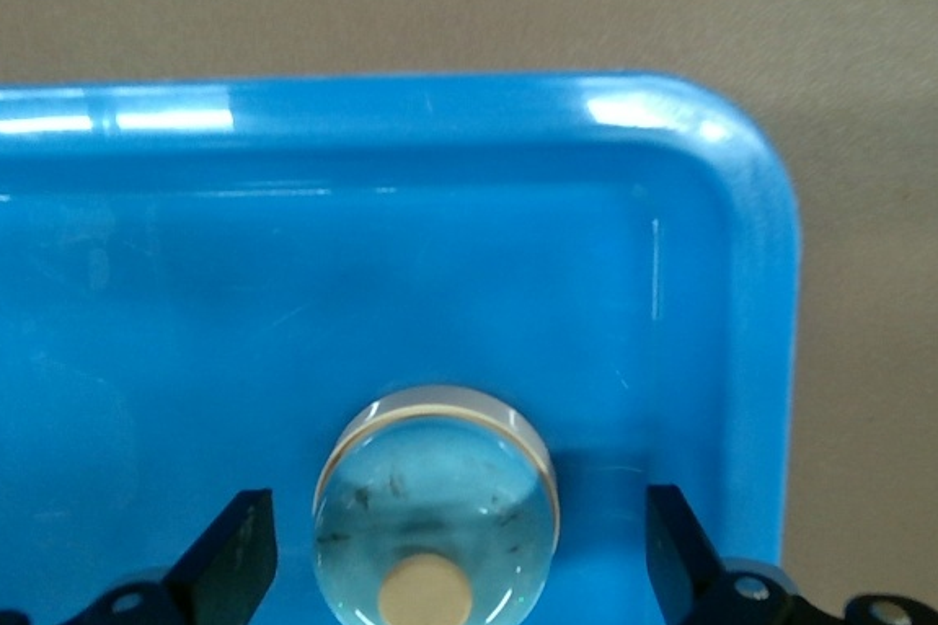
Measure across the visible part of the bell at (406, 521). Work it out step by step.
Real size ≈ 5.7 cm
Edges: (314, 521), (558, 521)
Apparent size = 558 - 314 = 244 px
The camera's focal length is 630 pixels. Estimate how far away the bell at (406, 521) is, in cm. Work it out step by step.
Depth = focal length × real size / apparent size = 630 × 5.7 / 244 = 14.7 cm
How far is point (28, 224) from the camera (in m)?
0.163
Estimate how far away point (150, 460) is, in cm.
17.4
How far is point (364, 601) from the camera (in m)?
0.135
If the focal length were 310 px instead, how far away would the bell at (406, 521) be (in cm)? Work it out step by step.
Depth = focal length × real size / apparent size = 310 × 5.7 / 244 = 7.2 cm
